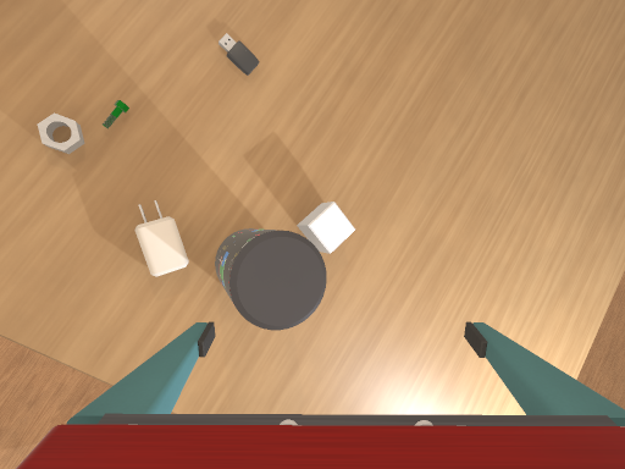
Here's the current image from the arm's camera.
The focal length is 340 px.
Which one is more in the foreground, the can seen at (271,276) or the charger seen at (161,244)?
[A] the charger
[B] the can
B
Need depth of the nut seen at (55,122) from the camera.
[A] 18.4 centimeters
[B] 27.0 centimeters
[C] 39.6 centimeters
B
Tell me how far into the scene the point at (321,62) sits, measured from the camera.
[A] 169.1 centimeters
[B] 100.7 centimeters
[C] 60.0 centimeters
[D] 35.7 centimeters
D
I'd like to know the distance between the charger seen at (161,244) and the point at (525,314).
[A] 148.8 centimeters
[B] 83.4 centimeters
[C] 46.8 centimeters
C
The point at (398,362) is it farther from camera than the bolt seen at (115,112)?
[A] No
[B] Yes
B
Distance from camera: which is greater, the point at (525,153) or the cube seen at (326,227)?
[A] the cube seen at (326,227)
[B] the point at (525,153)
B
